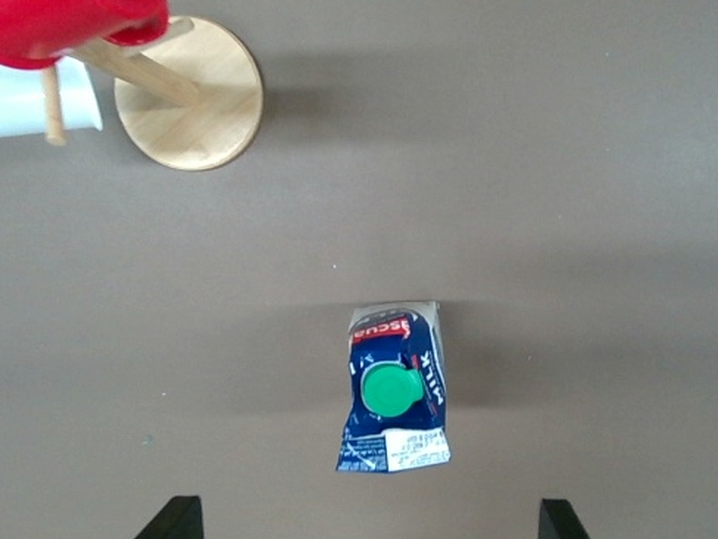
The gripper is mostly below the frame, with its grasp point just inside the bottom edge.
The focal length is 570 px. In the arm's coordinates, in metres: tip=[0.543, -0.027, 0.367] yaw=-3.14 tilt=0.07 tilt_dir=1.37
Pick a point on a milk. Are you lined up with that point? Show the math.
Milk: at (396, 392)
Spot straight below the gripper: (393, 376)
Gap right in the image ≈ 0.001 m
Gap up in the image ≈ -0.009 m
Image right, in the arm's axes = (cos(yaw), sin(yaw)) = (cos(-3.14), sin(-3.14)) = (-1.000, -0.002)
Image up, in the arm's axes = (-sin(yaw), cos(yaw)) = (0.002, -1.000)
Move = gap right × image right + gap up × image up = 0.001 × (-1.000, -0.002) + (-0.009) × (0.002, -1.000) = (-0.001, 0.009) m
New position = tip + move = (0.543, -0.027) + (-0.001, 0.009) = (0.542, -0.018) m
Distance to move = √((-0.001)² + 0.009²) = 0.009 m
Lined up (within 0.02 m)? 0.009 < 0.02, so yes
